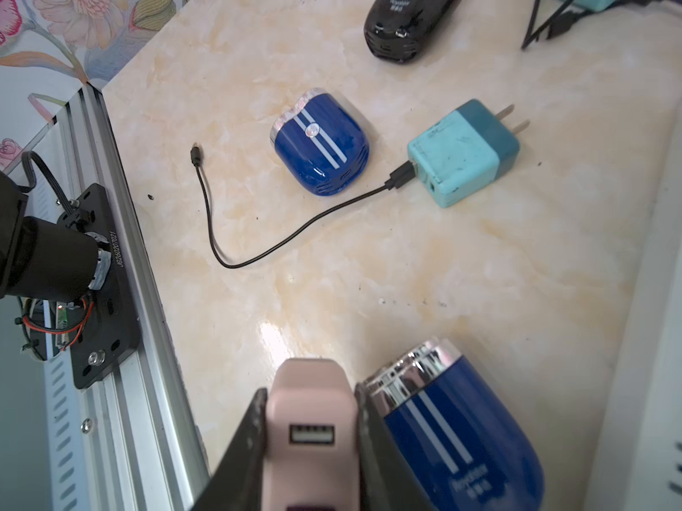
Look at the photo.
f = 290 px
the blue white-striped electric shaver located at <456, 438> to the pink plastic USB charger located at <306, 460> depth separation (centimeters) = 5.0
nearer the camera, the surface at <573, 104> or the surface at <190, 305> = surface at <573, 104>
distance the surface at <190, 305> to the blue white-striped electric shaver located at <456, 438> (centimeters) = 19.6
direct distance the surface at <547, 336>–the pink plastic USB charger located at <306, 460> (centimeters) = 13.5
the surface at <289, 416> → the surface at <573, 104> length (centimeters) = 21.9
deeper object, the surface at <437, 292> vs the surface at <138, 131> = surface at <138, 131>
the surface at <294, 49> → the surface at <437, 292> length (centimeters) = 24.4
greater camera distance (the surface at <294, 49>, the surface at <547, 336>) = surface at <294, 49>
